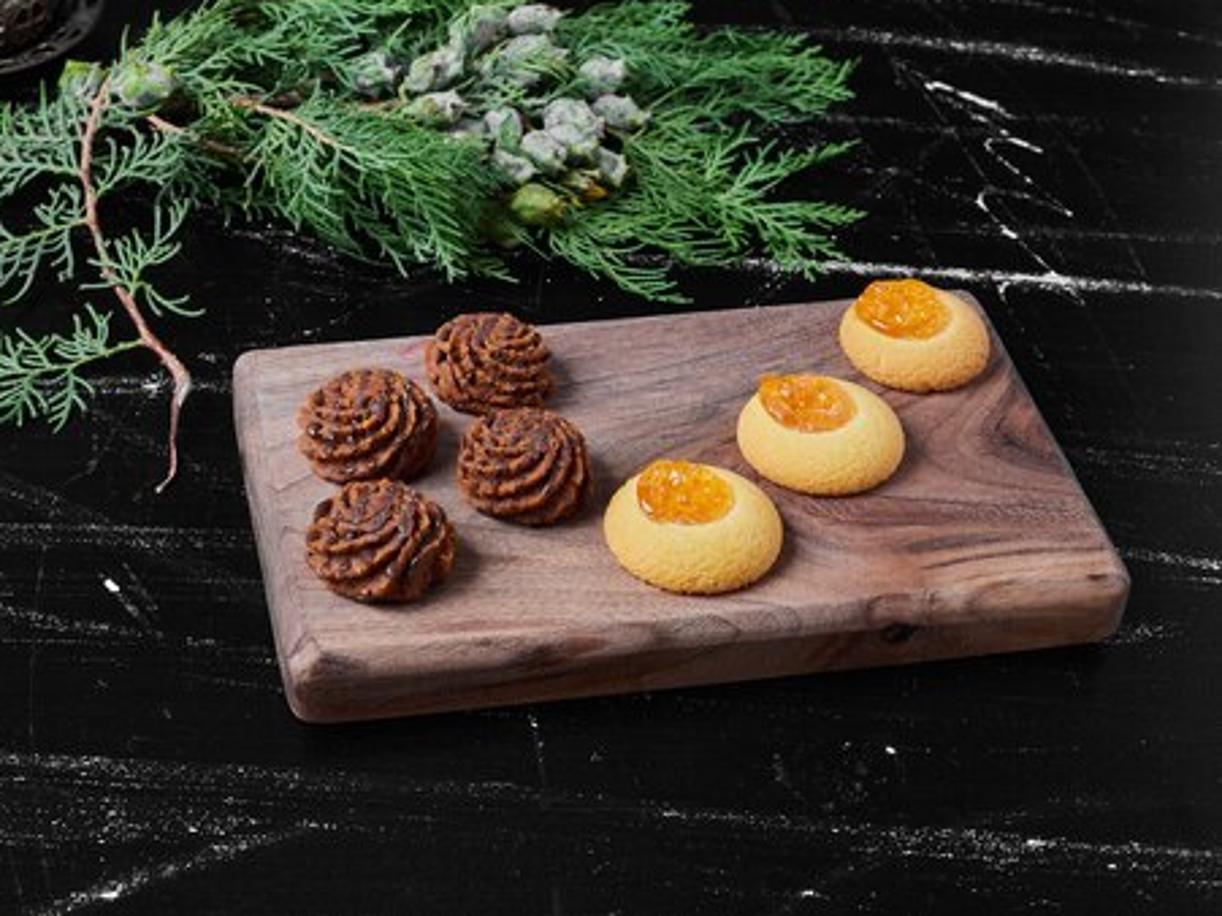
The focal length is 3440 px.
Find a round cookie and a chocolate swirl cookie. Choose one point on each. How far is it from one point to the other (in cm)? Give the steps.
Round cookie: pixel (830, 437), depth ≈ 95.8 cm
Chocolate swirl cookie: pixel (380, 543), depth ≈ 92.3 cm
Difference in the image plane ≈ 12.8 cm
Depth difference = 95.8 - 92.3 = 3.5 cm
Total distance = √(difference in the image plane² + depth difference²) = √(12.8² + 3.5²) = 13.3 cm
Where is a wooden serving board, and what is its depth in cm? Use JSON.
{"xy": [632, 635], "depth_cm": 92.2}
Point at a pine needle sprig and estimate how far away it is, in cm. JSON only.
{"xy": [337, 169], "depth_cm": 107.1}
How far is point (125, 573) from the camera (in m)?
0.97
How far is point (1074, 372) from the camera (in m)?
1.05
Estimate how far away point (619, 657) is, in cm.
92.3
